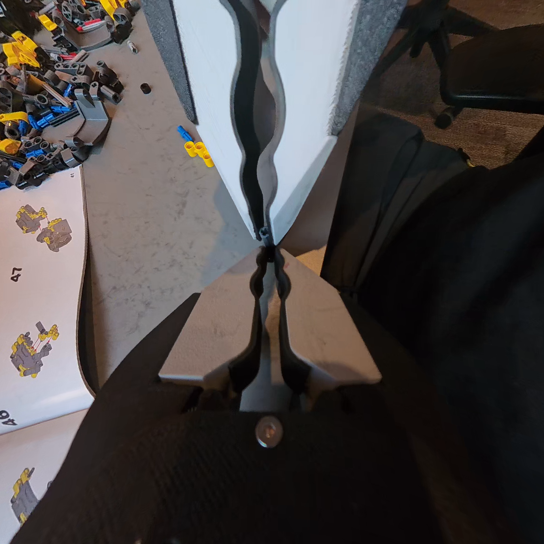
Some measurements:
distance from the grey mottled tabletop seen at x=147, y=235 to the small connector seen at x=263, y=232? Approximately 9.1 cm.
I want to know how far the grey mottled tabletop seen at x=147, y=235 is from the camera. The depth is 16.6 cm.
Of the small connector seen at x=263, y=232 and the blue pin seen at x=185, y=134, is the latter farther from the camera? yes
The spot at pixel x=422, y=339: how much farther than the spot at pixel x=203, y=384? It's 8.0 cm farther away.
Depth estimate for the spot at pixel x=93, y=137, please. Depth: 18.4 cm.
